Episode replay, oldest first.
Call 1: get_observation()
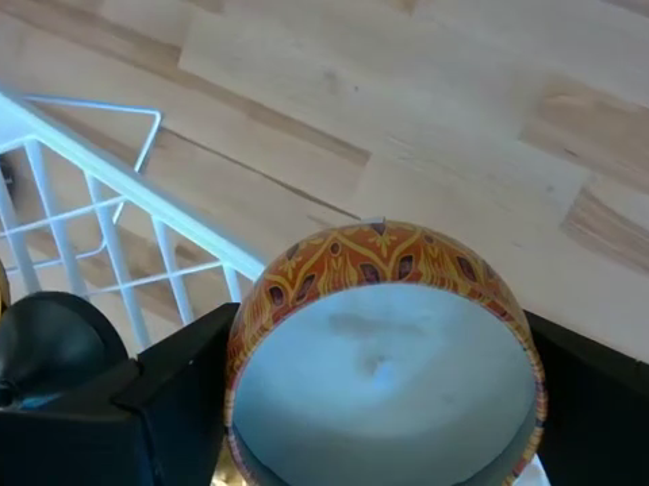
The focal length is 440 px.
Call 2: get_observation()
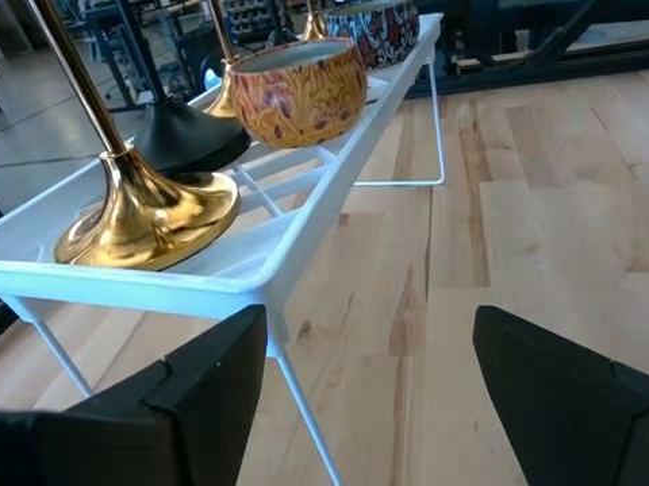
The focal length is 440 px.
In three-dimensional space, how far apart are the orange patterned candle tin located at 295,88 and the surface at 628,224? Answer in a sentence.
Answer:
The real-world distance between the orange patterned candle tin located at 295,88 and the surface at 628,224 is approximately 29.4 centimetres.
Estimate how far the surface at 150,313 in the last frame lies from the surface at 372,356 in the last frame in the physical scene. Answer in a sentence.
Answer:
Going straight from the surface at 372,356 in the last frame to the surface at 150,313 in the last frame covers 19.3 centimetres.
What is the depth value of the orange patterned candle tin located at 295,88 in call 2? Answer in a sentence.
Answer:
The z-distance from the camera to the orange patterned candle tin located at 295,88 in call 2 is 17.8 centimetres.
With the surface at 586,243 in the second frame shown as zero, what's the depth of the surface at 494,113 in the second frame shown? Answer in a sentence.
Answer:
The additional distance from the camera to the surface at 494,113 in the second frame shown, beyond the surface at 586,243 in the second frame shown, is 24.1 centimetres.
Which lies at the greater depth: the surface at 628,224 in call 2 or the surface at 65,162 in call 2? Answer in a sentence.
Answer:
Between the surface at 628,224 in call 2 and the surface at 65,162 in call 2, the object deeper in the scene is the surface at 65,162 in call 2.
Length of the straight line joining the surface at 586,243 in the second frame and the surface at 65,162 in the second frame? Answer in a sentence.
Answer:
The real-world distance between the surface at 586,243 in the second frame and the surface at 65,162 in the second frame is approximately 343.0 centimetres.
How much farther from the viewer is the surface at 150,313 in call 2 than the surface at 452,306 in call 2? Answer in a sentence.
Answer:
How much farther the surface at 150,313 in call 2 is than the surface at 452,306 in call 2 from the camera: 6.3 centimetres.
